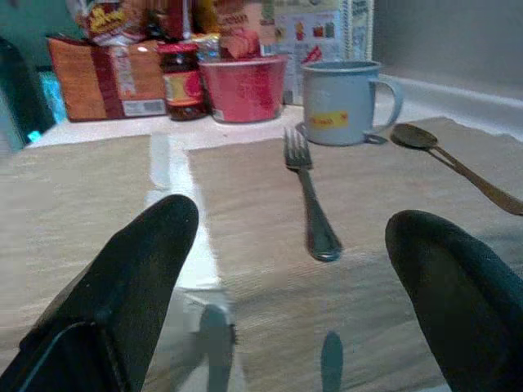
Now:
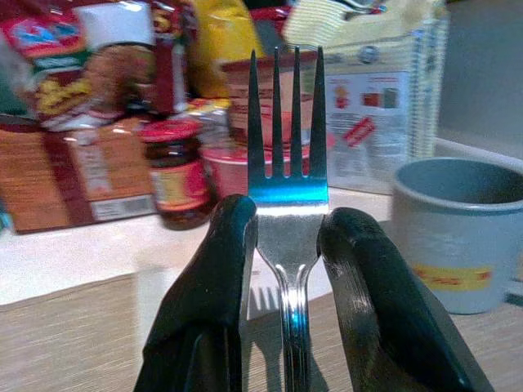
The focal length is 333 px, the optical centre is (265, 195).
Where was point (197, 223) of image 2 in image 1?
[193, 116]
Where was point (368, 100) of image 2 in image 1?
[316, 32]
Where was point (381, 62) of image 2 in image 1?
[323, 3]
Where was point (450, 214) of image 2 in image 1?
[324, 77]
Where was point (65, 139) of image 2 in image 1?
[107, 51]
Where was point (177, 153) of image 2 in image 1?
[182, 62]
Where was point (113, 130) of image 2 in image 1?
[139, 48]
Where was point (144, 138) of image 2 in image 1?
[159, 50]
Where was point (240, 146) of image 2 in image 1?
[225, 61]
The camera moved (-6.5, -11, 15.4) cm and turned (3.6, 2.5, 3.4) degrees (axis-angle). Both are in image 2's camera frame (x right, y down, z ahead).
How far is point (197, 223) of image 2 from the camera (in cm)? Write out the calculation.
In image 1: (193, 116)
Lens distortion: small
With the camera's turn undone = (193, 116) rotated by (-3.6, -2.5, -3.4) degrees = (175, 142)
Disparity in y = 142 - 223 = -81 px
Pixels from centre = 142 - 195 = -53 px
Depth = (focal length * move down - pixels from centre * move ahead) / disparity = (333 * (-11) - (-53) * 15.4) / (-81) = (-3663 - (-816.2)) / (-81) = -2846.8 / (-81) = 35.1 cm
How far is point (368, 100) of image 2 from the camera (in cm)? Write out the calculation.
In image 1: (316, 32)
Lens distortion: small
With the camera's turn undone = (316, 32) rotated by (-3.6, -2.5, -3.4) degrees = (291, 56)
Disparity in x = 291 - 368 = -77 px
Pixels from centre = 291 - 265 = 26 px
Depth = (focal length * move right - pixels from centre * move ahead) / disparity = (333 * (-6.5) - 26 * 15.4) / (-77) = (-2164.5 - 400.4) / (-77) = -2564.9 / (-77) = 33.3 cm
